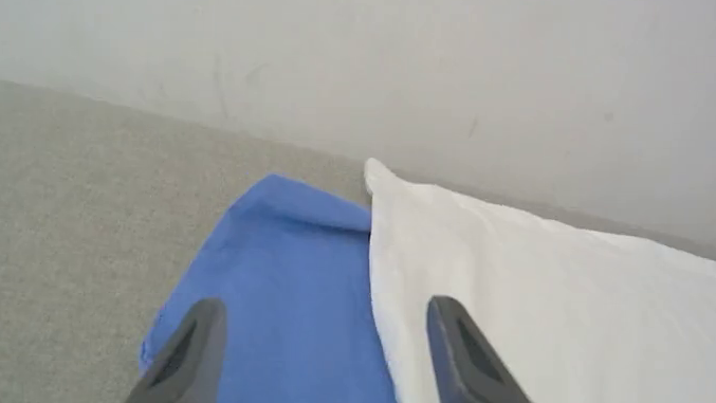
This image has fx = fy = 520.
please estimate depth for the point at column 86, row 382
About 0.211 m
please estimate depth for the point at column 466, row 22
About 0.480 m
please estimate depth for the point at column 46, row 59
About 0.529 m
